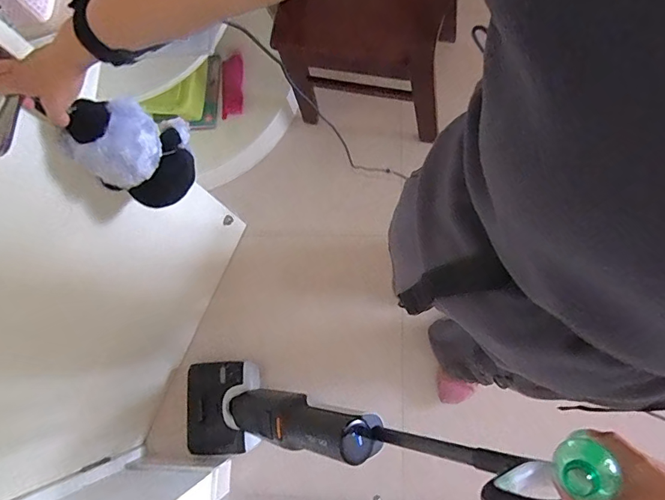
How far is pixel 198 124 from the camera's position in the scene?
1415 mm

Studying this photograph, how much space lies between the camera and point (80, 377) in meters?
0.95

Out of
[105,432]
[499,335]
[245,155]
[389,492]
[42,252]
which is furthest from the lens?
[245,155]

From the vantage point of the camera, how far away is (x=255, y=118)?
141.5 centimetres

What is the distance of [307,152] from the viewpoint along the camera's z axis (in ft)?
4.91

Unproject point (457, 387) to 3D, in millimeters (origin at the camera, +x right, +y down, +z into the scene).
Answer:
(352, 386, 1233)

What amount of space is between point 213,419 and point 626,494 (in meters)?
1.10

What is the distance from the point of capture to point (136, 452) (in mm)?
1304

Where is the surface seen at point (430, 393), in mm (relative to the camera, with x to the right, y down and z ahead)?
(300, 442, 1349)

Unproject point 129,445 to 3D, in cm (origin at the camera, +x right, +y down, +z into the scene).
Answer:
(-58.2, 56.0, 126.0)

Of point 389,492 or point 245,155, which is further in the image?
point 245,155

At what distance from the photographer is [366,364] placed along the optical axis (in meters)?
1.39

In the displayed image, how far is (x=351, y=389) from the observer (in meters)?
1.36

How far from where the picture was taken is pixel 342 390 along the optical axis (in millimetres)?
1352

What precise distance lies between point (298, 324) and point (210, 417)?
1.227ft

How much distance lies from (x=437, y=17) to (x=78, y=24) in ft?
2.85

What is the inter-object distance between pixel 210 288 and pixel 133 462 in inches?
21.26

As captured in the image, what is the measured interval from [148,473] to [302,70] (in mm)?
1202

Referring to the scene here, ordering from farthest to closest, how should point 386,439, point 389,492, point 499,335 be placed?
1. point 389,492
2. point 386,439
3. point 499,335

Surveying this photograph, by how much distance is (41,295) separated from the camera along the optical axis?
30.87 inches

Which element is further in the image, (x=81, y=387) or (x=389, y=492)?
(x=389, y=492)

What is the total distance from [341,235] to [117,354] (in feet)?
2.44

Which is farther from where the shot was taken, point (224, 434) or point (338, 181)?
point (338, 181)
